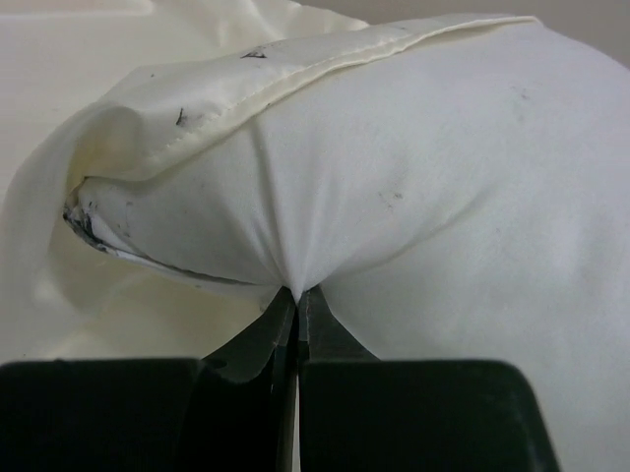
The 3D distance between point column 72, row 353 and point column 168, row 41 comes to 0.265 m.
Along the camera's viewing axis, point column 168, row 41 is 0.336 m out.
Point column 433, row 96 appears at a camera distance of 0.175 m.
Point column 313, row 335 has a depth from the camera of 0.091 m.
